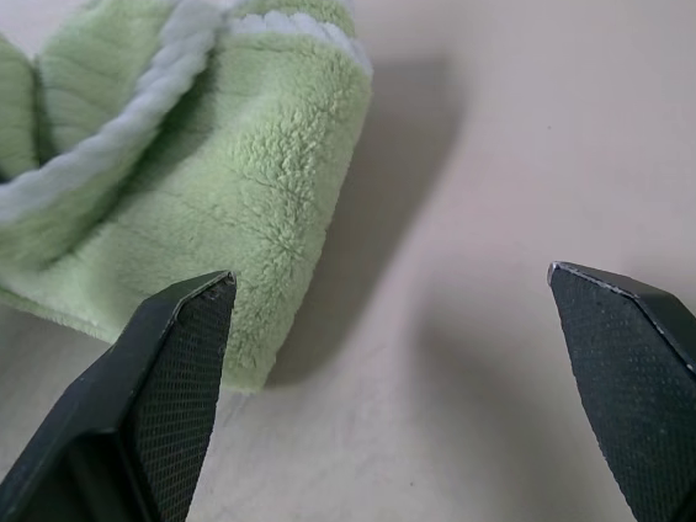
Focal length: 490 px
Distance of the surface at (280, 449) relative to the surface at (412, 177)?
approx 0.086 meters

Need the camera-distance difference: the surface at (412, 177) minus the surface at (659, 442).
About 0.081 meters further away.

If you measured straight from the surface at (643, 473) to the surface at (240, 260) with a ruler, what would you get?
I get 0.088 meters.

